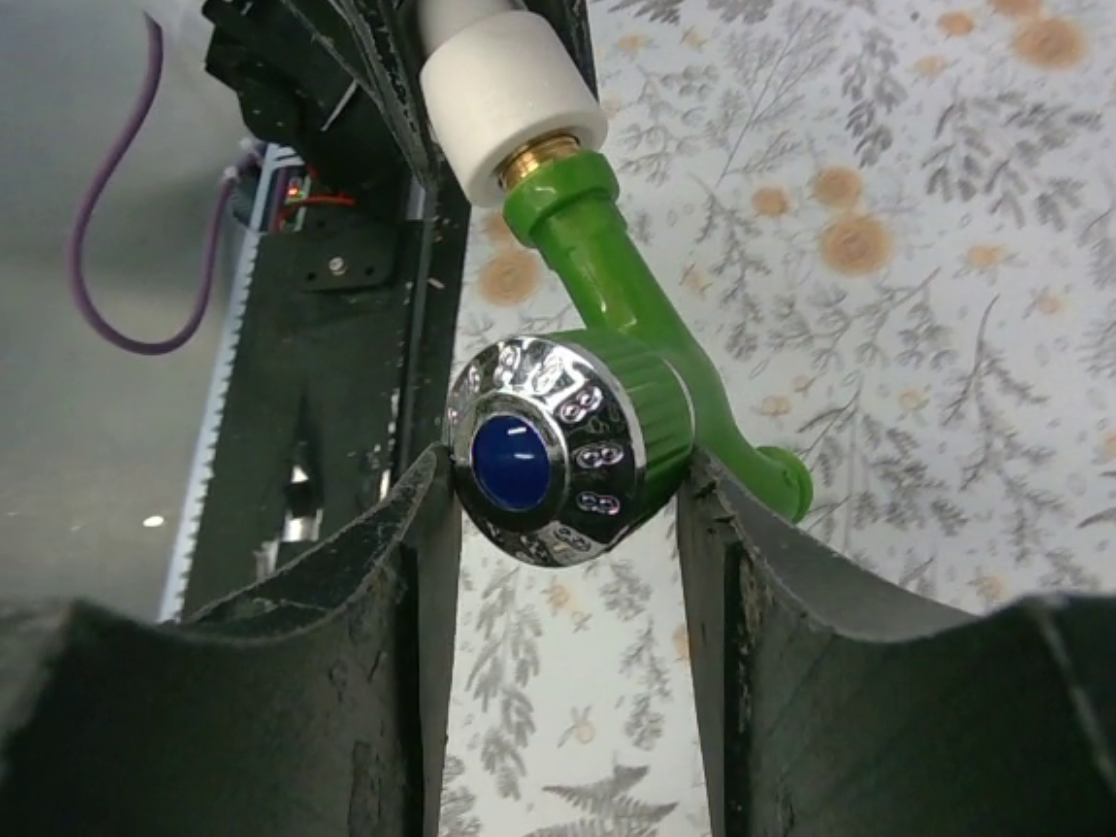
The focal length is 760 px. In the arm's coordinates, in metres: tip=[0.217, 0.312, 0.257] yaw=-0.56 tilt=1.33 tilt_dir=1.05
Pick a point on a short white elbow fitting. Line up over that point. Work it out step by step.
Short white elbow fitting: pixel (503, 88)
Spot straight below the gripper: (574, 463)
Error right in the picture ≈ -0.013 m
Error up in the picture ≈ 0.081 m
Picture right, in the arm's axes = (cos(yaw), sin(yaw)) = (cos(-0.56), sin(-0.56)) = (0.847, -0.531)
Picture up, in the arm's axes = (-sin(yaw), cos(yaw)) = (0.531, 0.847)
Move = error right * picture right + error up * picture up = -0.013 * (0.847, -0.531) + 0.081 * (0.531, 0.847) = (0.032, 0.076) m
New position = tip + move = (0.217, 0.312) + (0.032, 0.076) = (0.249, 0.388) m
Length of the move = sqrt(0.032^2 + 0.076^2) = 0.082 m
Already lined up (within 0.02 m)? 0.082 >= 0.02, so no
